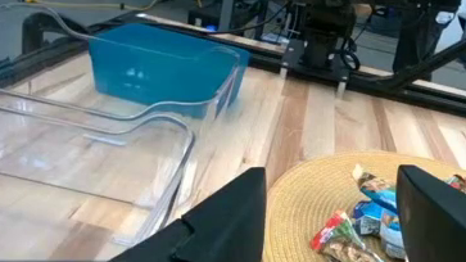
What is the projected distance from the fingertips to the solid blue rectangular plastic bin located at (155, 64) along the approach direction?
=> Roughly 15.2 inches.
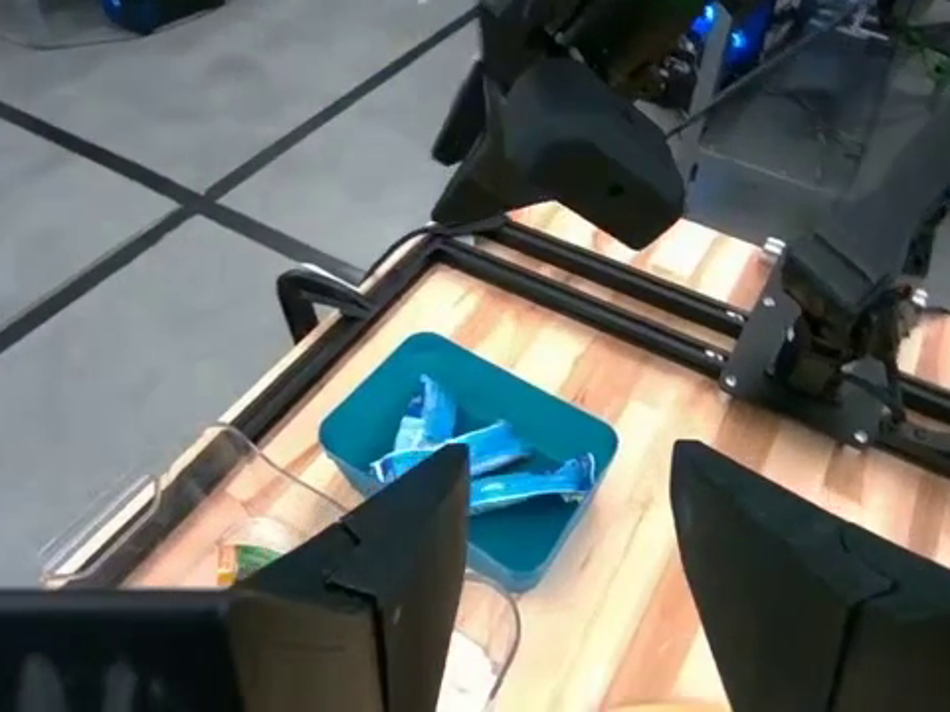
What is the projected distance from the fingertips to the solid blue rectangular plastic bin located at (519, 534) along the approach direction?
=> Roughly 11.8 inches.
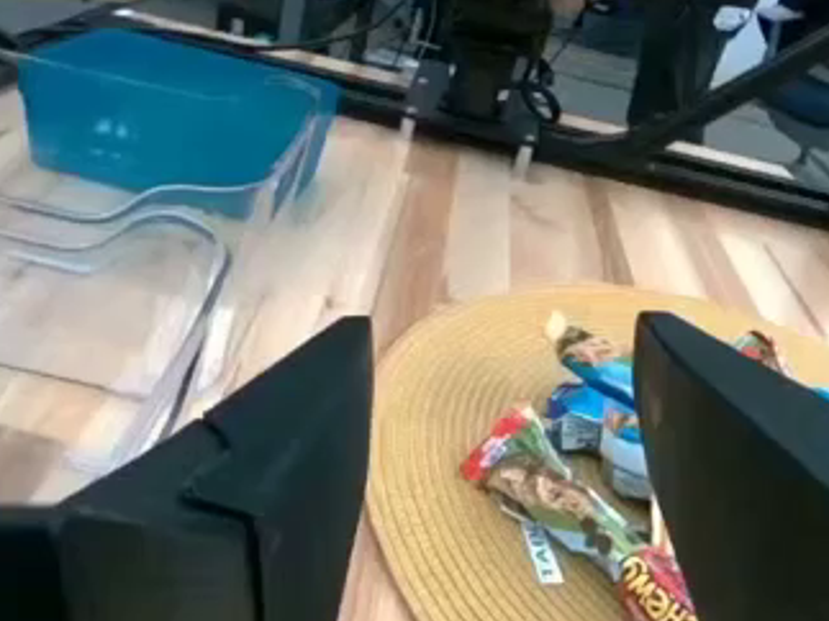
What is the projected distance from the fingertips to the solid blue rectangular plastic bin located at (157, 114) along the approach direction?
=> Roughly 15.2 inches.
